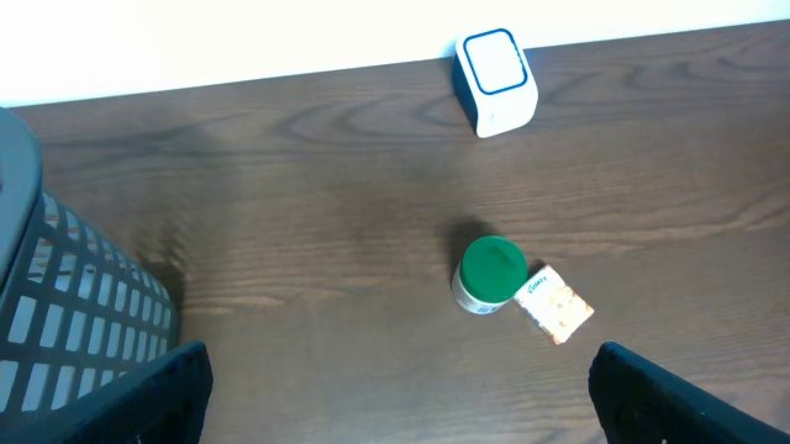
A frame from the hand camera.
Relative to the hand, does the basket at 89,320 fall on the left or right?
Hmm, left.
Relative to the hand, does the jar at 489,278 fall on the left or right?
Hmm, right.
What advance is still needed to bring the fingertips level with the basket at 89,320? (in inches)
Approximately 6.1in.
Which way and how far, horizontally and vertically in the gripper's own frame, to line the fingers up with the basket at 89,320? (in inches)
You'd move 8.8in to the left and 4.7in down.
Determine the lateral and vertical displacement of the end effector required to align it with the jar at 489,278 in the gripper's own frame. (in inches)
The gripper should go 3.6in to the right and 6.2in down.
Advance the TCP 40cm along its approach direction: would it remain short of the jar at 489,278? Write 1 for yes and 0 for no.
0
